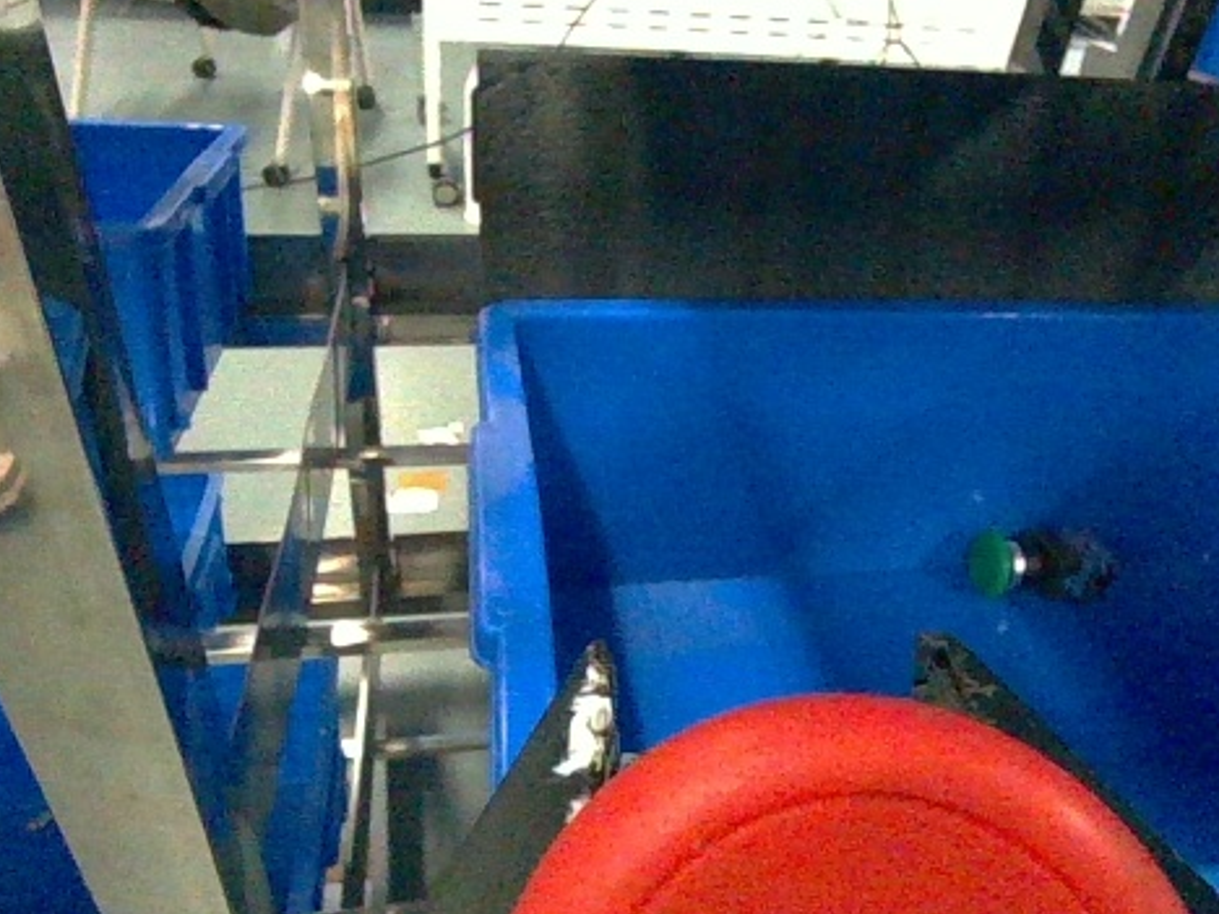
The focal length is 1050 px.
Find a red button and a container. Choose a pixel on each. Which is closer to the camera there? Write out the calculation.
Red button: pixel (850, 899), depth ≈ 5.9 cm
Container: pixel (504, 522), depth ≈ 35.7 cm
Comparison: 5.9 < 35.7
Closer: red button
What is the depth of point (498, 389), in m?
0.431
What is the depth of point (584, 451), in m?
0.537
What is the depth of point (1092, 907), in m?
0.064
